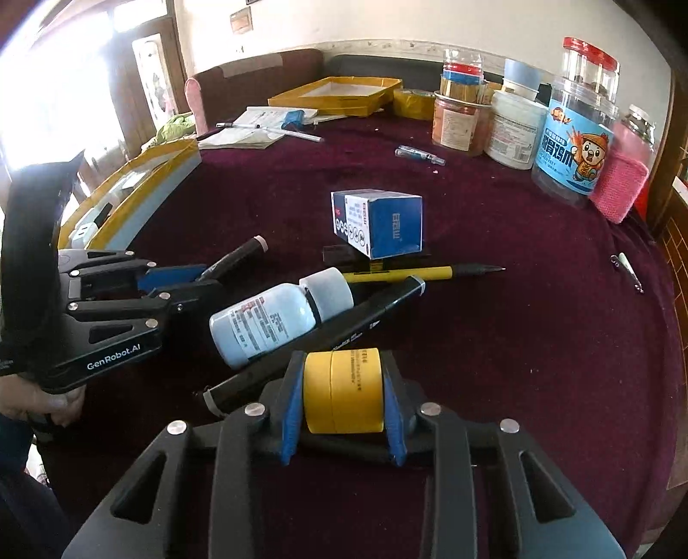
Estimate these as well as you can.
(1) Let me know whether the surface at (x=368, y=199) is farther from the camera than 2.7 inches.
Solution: yes
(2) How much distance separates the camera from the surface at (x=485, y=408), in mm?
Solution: 122 millimetres
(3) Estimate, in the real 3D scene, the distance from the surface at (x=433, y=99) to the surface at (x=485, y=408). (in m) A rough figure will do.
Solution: 0.52 metres
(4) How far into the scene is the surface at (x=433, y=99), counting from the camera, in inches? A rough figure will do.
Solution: 16 inches
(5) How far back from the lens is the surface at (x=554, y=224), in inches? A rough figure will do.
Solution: 8 inches
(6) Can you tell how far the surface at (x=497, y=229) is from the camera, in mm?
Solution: 212 millimetres
